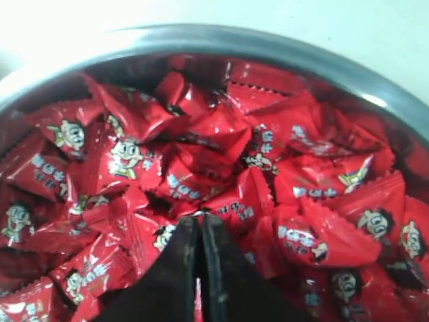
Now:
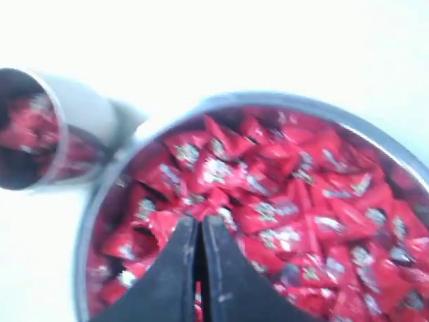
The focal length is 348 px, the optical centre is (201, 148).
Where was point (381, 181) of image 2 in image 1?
[389, 167]
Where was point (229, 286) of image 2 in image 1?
on the gripper
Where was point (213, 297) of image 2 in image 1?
on the gripper
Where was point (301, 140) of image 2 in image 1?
[257, 107]
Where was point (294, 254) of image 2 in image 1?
hidden
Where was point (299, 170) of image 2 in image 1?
[255, 153]
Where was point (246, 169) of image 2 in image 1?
[165, 157]
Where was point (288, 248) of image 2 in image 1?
hidden
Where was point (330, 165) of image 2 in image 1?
[305, 145]
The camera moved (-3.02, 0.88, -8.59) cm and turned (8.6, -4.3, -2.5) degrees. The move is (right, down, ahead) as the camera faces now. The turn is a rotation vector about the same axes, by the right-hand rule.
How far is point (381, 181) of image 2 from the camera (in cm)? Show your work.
In image 1: (389, 167)
Lens distortion: small
With the camera's turn undone = (389, 167) rotated by (-8.6, 4.3, 2.5) degrees = (427, 232)
Parallax in y = 232 − 181 = 51 px
Pixels from centre = 232 − 148 = 84 px
Depth = (focal length × move down − pixels from centre × move ahead) ÷ parallax = (348 × 0.88 − 84 × (-8.59)) ÷ 51 = (306.24 − (-721.56)) ÷ 51 = 1027.8 ÷ 51 = 20.2 cm
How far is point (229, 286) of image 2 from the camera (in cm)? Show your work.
In image 1: it moves with the camera, so can't triangulate
Depth ≈ 7.5 cm
